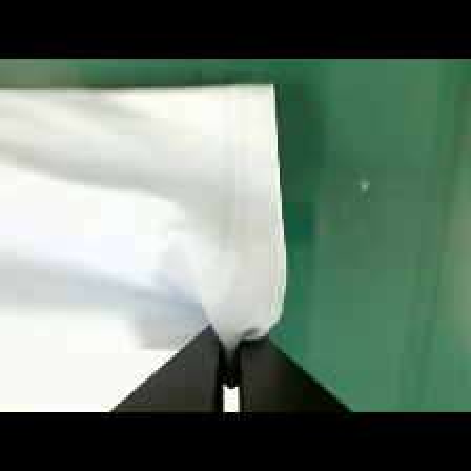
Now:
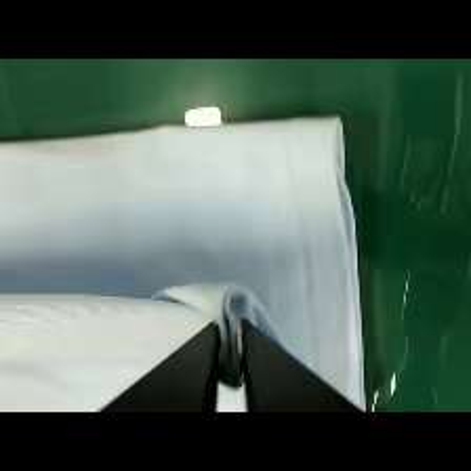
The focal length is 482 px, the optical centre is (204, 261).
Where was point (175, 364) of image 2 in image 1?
on the gripper
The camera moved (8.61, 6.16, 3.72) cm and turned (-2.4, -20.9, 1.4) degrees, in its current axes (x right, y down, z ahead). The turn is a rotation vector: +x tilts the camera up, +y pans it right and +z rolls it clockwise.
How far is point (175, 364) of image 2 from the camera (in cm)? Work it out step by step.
Same point in image 1: it moves with the camera, so can't triangulate
Estimated depth ~ 12.7 cm
